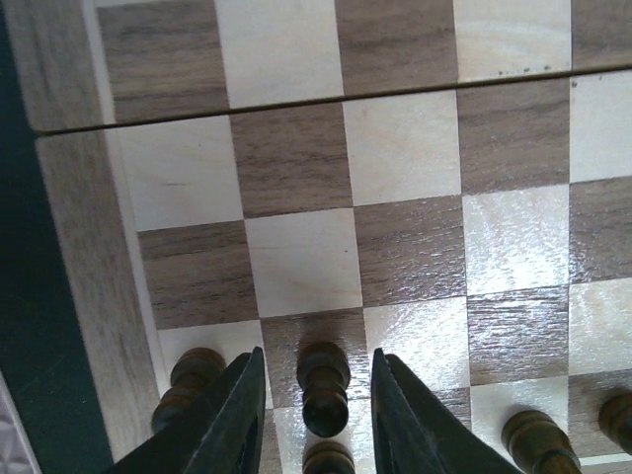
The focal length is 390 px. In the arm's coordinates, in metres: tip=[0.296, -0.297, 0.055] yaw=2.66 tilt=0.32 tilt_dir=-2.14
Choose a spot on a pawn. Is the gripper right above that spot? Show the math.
Pawn: pixel (200, 365)
Where the gripper would land: (319, 351)
Offset right in the image ≈ -0.033 m
Offset up in the image ≈ -0.004 m
Image right, in the arm's axes = (cos(yaw), sin(yaw)) = (cos(2.66), sin(2.66)) = (-0.886, 0.463)
Image up, in the arm's axes = (-sin(yaw), cos(yaw)) = (-0.463, -0.886)
Move = offset right * image right + offset up * image up = -0.033 * (-0.886, 0.463) + (-0.004) * (-0.463, -0.886) = (0.031, -0.012) m
Target = tip + move = (0.296, -0.297) + (0.031, -0.012) = (0.327, -0.309) m
Length of the move = sqrt(0.031^2 + (-0.012)^2) = 0.033 m
Lined up (within 0.02 m)? 0.033 >= 0.02, so no
